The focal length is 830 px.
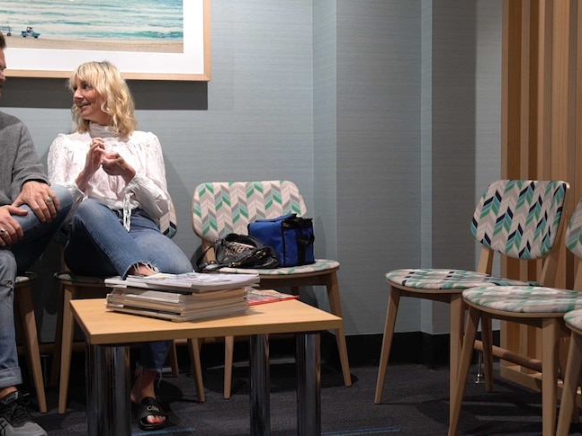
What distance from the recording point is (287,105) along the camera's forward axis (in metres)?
3.83

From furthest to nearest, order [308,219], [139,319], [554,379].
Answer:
[308,219]
[554,379]
[139,319]

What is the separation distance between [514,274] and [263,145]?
4.11 feet

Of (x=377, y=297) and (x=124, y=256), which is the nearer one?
(x=124, y=256)

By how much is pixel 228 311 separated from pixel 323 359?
1874 mm

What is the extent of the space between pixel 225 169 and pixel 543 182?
1.45 m

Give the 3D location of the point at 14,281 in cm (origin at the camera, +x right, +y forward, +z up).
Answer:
(-92, 274, -21)

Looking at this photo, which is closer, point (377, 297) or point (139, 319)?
point (139, 319)

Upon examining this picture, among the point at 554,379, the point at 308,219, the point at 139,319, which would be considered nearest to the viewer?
the point at 139,319

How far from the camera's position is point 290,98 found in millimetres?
3836

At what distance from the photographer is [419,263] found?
12.2ft

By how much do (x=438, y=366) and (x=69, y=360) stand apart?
1580 mm

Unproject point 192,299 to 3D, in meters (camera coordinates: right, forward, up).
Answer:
(-0.22, 1.82, -0.18)

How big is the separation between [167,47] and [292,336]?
1415 mm

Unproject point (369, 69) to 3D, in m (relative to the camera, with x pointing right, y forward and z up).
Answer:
(0.34, 3.63, 0.65)

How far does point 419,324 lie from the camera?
12.2 feet

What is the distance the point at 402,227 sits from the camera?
12.1ft

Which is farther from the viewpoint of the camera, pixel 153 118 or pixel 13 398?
pixel 153 118

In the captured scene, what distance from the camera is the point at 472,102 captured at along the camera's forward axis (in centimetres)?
369

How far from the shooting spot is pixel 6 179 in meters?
3.04

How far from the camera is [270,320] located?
181 centimetres

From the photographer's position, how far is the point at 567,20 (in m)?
3.12

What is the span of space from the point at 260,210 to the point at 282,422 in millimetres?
1079
